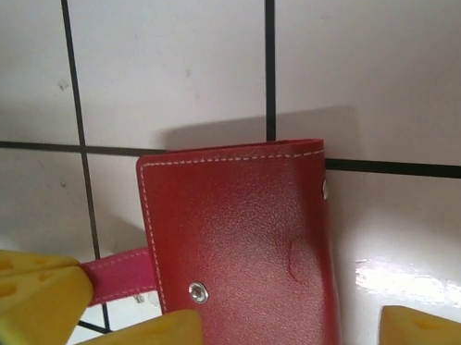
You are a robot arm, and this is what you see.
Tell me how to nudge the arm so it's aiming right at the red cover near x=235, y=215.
Left 18 mm / up 10 mm.

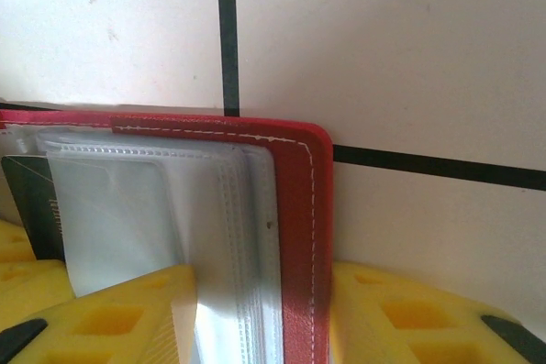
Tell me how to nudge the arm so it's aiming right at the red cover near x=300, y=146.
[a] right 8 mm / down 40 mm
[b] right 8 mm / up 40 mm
[b] right 8 mm / up 40 mm

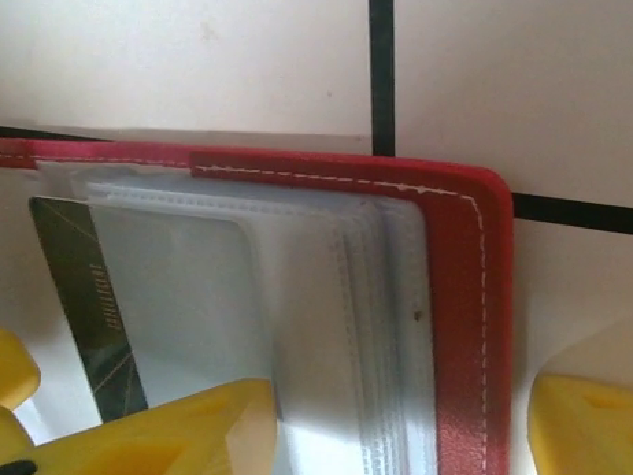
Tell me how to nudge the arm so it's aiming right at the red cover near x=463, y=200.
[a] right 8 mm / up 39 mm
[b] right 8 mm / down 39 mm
[a] right 8 mm / up 39 mm

